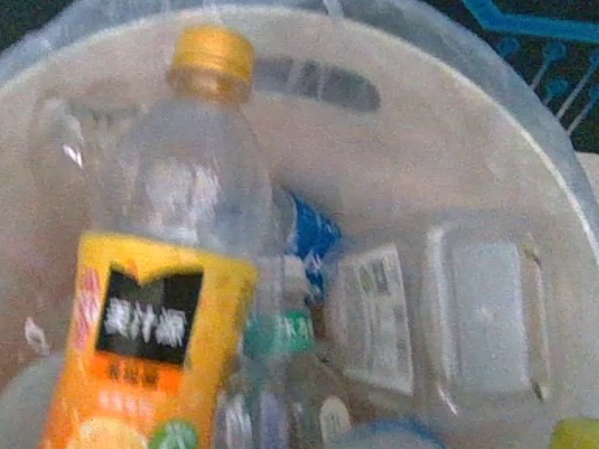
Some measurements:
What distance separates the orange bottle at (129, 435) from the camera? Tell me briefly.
Around 17.8 centimeters.
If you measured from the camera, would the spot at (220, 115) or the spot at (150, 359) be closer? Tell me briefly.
That would be the spot at (150, 359).
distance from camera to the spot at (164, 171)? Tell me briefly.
The spot at (164, 171) sits about 19.5 centimeters away.
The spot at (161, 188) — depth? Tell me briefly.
About 19.3 centimeters.
